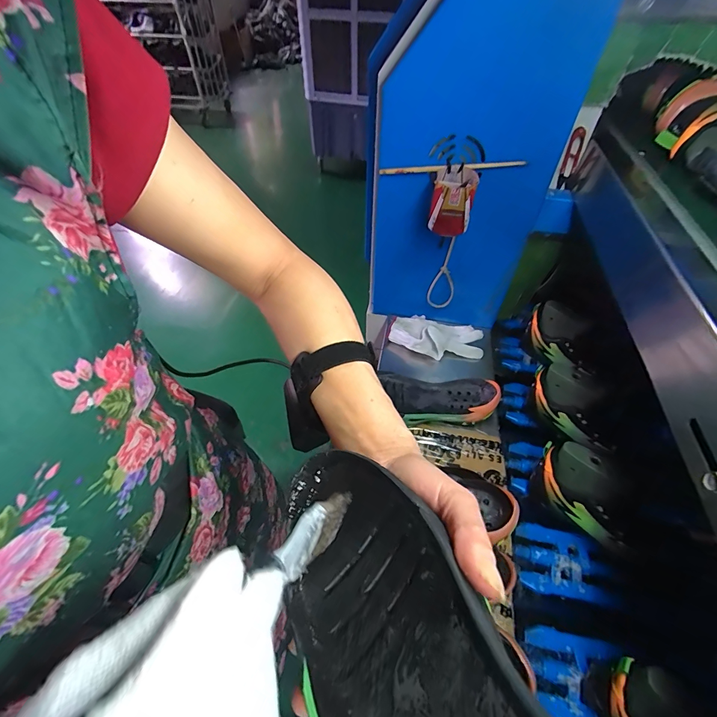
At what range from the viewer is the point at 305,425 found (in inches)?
12.92

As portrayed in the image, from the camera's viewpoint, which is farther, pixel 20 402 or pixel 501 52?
pixel 501 52

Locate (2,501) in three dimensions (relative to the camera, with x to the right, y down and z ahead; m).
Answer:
(-0.142, 0.057, 0.145)

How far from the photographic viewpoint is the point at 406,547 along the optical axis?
194 mm

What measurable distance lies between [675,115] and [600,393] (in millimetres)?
409

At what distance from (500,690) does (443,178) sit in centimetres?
62.4

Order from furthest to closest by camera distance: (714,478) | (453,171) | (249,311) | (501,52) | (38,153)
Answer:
(249,311) > (501,52) > (453,171) > (714,478) > (38,153)

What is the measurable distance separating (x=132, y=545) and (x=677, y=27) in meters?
0.798

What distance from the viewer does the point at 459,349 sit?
75.9 cm

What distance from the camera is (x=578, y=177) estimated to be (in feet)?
1.971

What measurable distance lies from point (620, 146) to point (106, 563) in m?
0.766

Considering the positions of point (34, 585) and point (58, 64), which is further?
point (34, 585)

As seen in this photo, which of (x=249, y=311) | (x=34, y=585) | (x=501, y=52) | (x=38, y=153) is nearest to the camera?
(x=38, y=153)

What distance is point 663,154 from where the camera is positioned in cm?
50.0

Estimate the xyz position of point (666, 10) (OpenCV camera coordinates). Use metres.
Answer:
(0.373, -0.421, 0.440)

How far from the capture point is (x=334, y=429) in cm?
28.1

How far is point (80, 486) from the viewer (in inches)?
6.86

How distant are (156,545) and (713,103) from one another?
2.660 ft

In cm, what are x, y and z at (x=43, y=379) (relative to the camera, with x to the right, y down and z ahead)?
(-13.1, 0.9, 15.1)

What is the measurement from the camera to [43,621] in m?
0.192

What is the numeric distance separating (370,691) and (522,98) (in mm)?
924

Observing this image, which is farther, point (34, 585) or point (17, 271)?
point (34, 585)

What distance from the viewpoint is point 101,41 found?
0.183m
